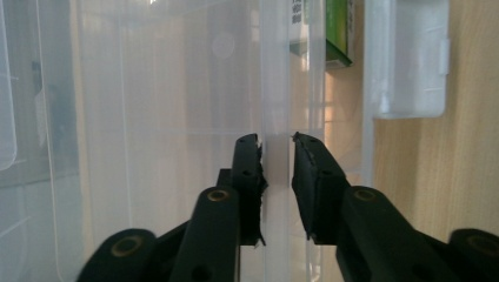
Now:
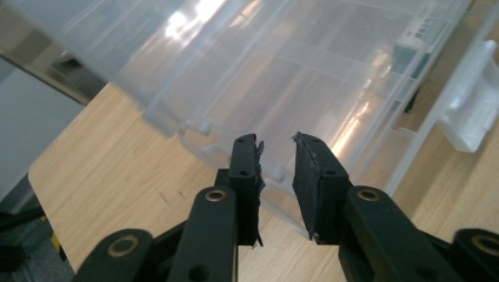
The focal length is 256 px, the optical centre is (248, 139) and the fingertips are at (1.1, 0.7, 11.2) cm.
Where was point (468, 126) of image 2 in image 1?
[422, 79]
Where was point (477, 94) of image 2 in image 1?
[412, 30]
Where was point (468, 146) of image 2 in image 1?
[434, 107]
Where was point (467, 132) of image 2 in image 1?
[425, 87]
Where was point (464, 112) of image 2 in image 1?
[408, 66]
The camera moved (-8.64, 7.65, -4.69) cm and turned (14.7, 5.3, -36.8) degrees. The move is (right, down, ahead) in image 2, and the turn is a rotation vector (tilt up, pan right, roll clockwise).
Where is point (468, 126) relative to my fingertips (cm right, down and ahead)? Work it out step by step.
Same point in image 1: (422, 79)
Lens distortion: small
Corrected for the turn = (422, 79) rotated by (-14.7, -5.3, 36.8) degrees = (376, 248)
Parallax in y = 248 - 126 = 122 px
Pixels from centre = 248 - 139 = 109 px
Depth = (focal length * move down - pixels from centre * move ahead) / parallax = (256 * 7.65 - 109 * (-4.69)) / 122 = (1958.4 - (-511.21)) / 122 = 2469.61 / 122 = 20.2 cm
Right of the camera ≈ 17.6 cm
Down from the camera ≈ -1.1 cm
From the fingertips = (right, down, depth) - fingertips = (17.6, -1.1, 20.2) - (1.1, 0.7, 11.2) = (16.5, -1.8, 9.0) cm
Between the fingers? no
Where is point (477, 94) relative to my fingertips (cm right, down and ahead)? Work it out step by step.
Same point in image 1: (412, 30)
Lens distortion: small
Corrected for the turn = (412, 30) rotated by (-14.7, -5.3, 36.8) degrees = (389, 202)
Parallax in y = 202 - 94 = 108 px
Pixels from centre = 202 - 139 = 63 px
Depth = (focal length * move down - pixels from centre * move ahead) / parallax = (256 * 7.65 - 63 * (-4.69)) / 108 = (1958.4 - (-295.47)) / 108 = 2253.87 / 108 = 20.9 cm
Right of the camera ≈ 18.9 cm
Down from the camera ≈ -3.7 cm
From the fingertips = (right, down, depth) - fingertips = (18.9, -3.7, 20.9) - (1.1, 0.7, 11.2) = (17.8, -4.4, 9.7) cm
Between the fingers? no
